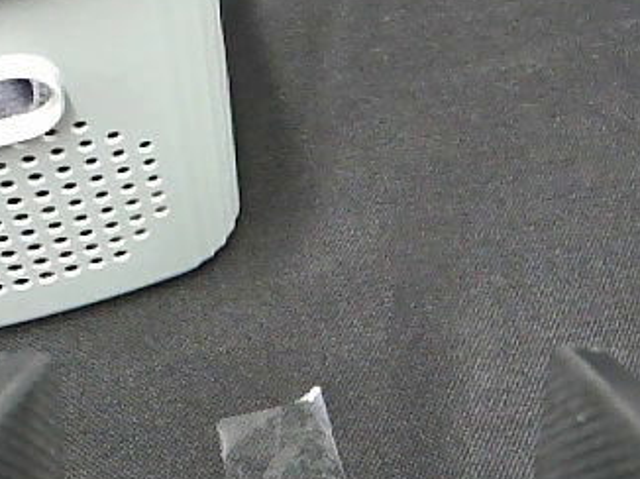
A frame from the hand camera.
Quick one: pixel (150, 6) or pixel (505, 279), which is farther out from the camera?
Pixel (505, 279) is the more distant one.
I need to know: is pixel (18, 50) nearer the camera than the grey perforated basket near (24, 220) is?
Yep
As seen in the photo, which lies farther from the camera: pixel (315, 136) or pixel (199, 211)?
Pixel (315, 136) is the more distant one.
